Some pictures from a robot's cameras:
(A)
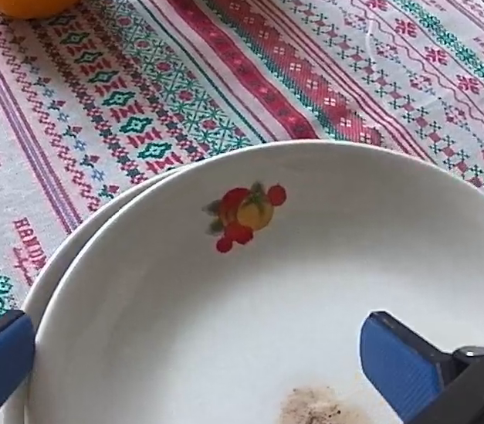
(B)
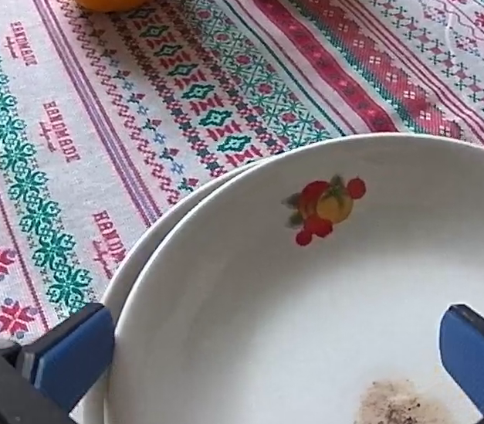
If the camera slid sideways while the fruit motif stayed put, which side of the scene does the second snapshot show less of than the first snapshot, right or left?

right

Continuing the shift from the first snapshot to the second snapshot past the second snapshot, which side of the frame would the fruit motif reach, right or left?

right

